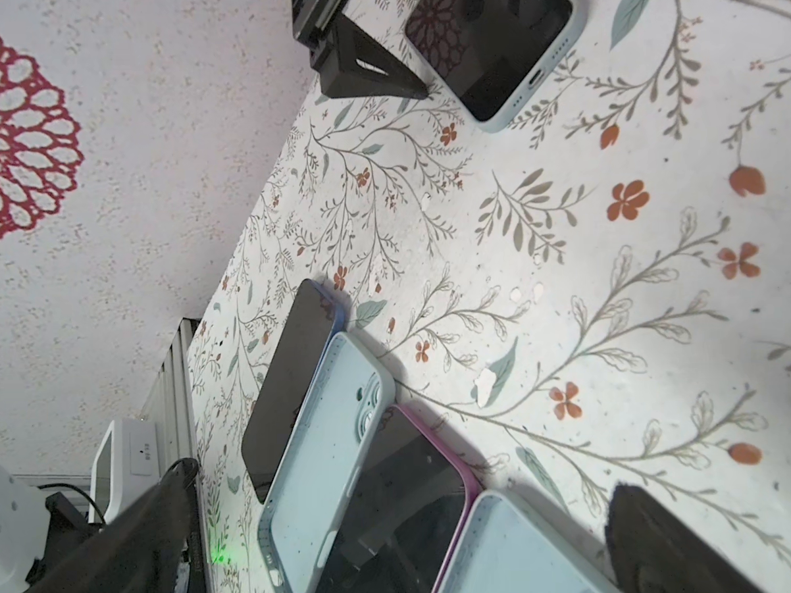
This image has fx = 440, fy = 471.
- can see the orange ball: No.
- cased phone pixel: (489, 29)
